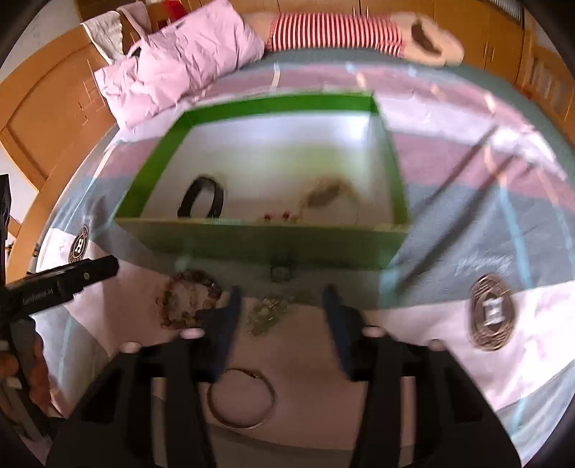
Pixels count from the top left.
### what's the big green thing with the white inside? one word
Box

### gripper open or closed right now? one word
Open

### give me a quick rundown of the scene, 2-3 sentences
A shallow green box with a white interior sits on a patterned cloth, with a black band and a blurry beige item inside it. Several small bracelet-like loops and trinkets lie on the cloth in front of it. Dark gripper jaws show at the bottom, and a hand holds a black device at the left edge.

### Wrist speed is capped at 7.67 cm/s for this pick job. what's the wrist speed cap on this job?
7.67 cm/s

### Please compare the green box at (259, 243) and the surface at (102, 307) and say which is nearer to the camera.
the green box at (259, 243)

